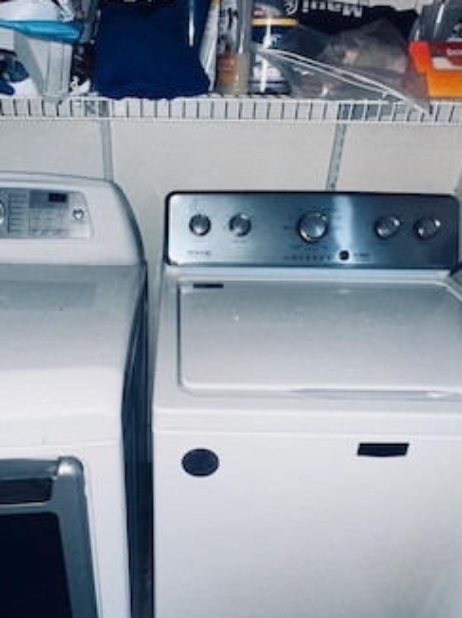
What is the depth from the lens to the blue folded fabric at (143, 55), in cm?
102.1
